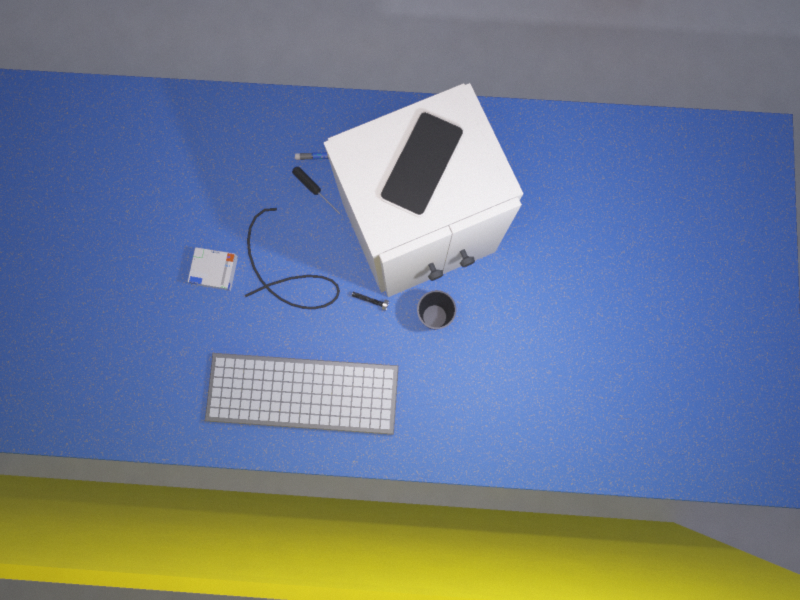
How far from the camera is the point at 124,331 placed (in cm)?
127.1

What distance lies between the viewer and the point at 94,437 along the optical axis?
1.237 m

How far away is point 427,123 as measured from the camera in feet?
3.299

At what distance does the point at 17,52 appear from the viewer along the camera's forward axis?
2.072 metres

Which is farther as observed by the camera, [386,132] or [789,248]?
[789,248]

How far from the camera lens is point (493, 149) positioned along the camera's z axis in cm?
100.5

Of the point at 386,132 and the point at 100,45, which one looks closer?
the point at 386,132

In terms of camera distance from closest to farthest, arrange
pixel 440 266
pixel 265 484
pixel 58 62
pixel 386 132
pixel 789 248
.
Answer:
1. pixel 386 132
2. pixel 440 266
3. pixel 789 248
4. pixel 265 484
5. pixel 58 62

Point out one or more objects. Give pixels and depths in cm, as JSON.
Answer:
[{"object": "cup", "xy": [436, 309], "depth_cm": 126.7}]

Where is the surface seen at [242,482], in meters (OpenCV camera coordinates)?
(-0.445, 0.516, 1.840)

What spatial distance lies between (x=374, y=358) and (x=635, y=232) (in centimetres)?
57.4

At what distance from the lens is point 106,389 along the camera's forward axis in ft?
4.107

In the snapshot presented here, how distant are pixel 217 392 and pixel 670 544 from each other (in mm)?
1045

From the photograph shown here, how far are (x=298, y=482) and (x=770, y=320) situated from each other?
1252 mm

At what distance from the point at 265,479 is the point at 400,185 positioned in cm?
115.5

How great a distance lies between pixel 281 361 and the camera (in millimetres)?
1244

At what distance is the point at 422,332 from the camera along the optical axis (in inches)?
49.77

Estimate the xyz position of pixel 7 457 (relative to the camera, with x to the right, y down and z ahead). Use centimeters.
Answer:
(-112.0, 44.9, 185.9)
